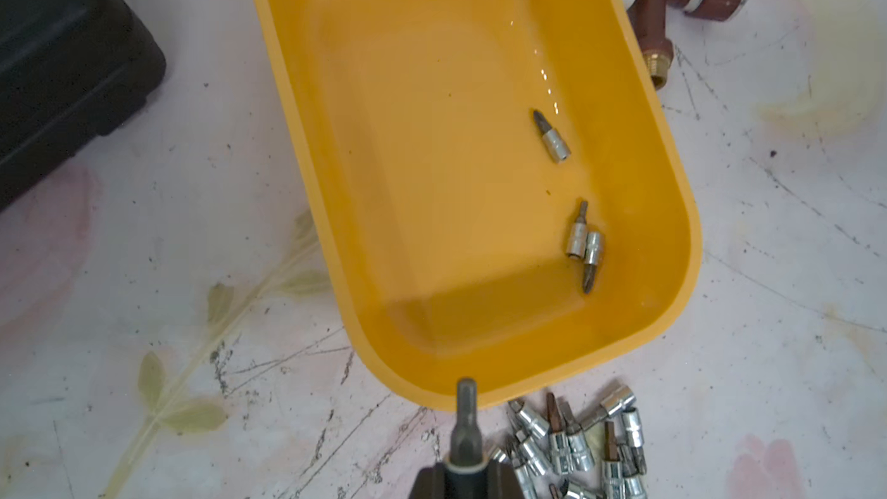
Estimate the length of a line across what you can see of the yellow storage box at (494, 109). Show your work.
Actual size ~ 16.1 cm
Edge pixels: (299, 165), (644, 66)
Size in the image = sqrt((644 - 299)**2 + (165 - 66)**2) = 359 px
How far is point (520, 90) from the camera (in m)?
0.26
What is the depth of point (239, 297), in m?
0.22
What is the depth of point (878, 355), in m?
0.28
